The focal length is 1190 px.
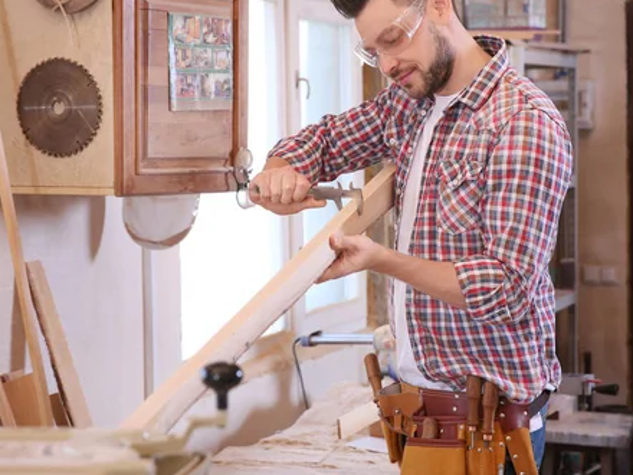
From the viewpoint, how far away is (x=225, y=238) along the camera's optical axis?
4261 mm

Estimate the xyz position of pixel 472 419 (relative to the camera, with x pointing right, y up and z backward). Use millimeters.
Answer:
(291, -339, -2223)

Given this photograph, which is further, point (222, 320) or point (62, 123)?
point (222, 320)

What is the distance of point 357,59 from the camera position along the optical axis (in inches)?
201

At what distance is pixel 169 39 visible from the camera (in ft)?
9.45

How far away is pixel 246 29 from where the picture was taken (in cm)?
312

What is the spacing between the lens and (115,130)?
2774 millimetres

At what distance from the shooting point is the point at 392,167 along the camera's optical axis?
242 centimetres

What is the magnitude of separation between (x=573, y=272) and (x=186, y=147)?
3.34 meters

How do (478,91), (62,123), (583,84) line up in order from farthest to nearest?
1. (583,84)
2. (62,123)
3. (478,91)

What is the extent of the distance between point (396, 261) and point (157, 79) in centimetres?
103

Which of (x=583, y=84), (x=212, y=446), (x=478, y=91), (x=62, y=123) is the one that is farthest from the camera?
(x=583, y=84)

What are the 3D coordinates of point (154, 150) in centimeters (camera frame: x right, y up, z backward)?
(-39, 21, -287)

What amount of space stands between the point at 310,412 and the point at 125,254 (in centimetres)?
99

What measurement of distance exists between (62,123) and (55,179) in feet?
0.45

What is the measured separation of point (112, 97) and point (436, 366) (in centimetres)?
104

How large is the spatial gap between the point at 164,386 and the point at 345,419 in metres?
1.95

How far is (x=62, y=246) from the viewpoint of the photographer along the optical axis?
315 centimetres

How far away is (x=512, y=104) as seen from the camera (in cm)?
215

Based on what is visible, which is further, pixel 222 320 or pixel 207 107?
pixel 222 320

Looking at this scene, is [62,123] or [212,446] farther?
[212,446]

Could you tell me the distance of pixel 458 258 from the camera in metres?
2.19

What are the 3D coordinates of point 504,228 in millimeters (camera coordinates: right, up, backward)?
(326, 16, -2068)
